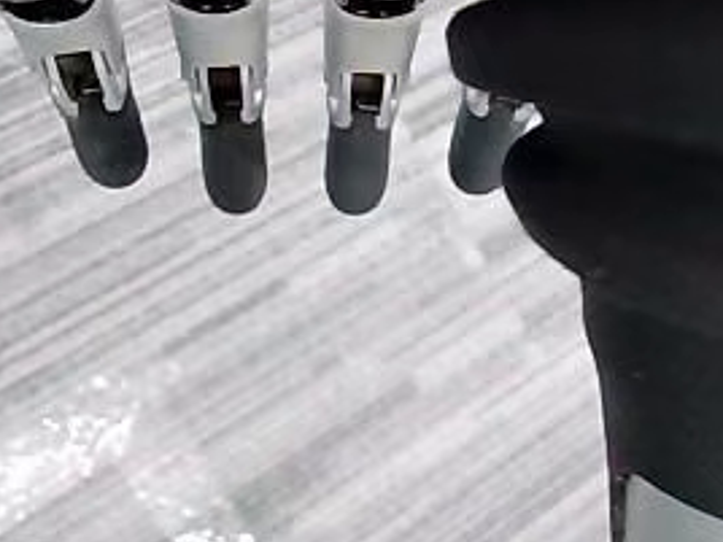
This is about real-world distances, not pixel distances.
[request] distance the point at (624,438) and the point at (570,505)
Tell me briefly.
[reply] About 61.4 cm apart.
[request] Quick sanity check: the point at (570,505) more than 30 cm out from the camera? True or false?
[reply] true
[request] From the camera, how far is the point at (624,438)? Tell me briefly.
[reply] I'd estimate 7.9 cm.
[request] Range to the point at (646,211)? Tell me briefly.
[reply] The camera is 6.4 cm from the point at (646,211).
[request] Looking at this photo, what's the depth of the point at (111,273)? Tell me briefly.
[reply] Maybe 57.3 cm.
